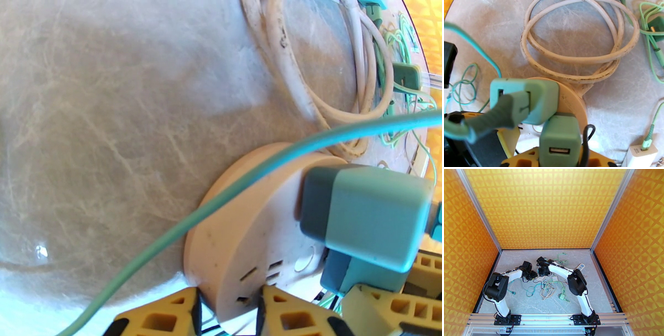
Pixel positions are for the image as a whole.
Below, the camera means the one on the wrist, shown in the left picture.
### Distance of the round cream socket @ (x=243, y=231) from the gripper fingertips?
0.035m

